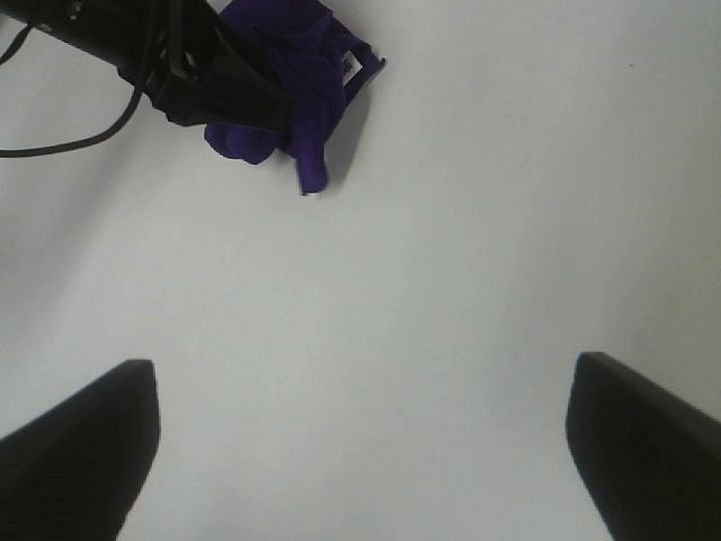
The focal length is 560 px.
Looking at this photo, would you say the spot at <34, 238> is nearer to the camera than the spot at <398, 437>?
=> Nope.
Camera distance of the towel at pixel <287, 78>? [centimeters]
=> Roughly 42 cm from the viewpoint.
What is the distance between the camera and the spot at <331, 281>? [centimeters]
=> 44 cm.
Given the spot at <457, 263> and the spot at <25, 229>, return the one closer to the camera.
=> The spot at <457, 263> is closer.
Can you tell how far the spot at <400, 158> is from the camera? [centimeters]
=> Approximately 45 cm.
Measure the straight-line distance from the spot at <398, 437> to the towel at pixel <287, 78>. [centimeters]
=> Approximately 28 cm.
I want to know how far the spot at <357, 113> is from the spot at <331, 281>. [centimeters]
=> Straight line: 14 cm.
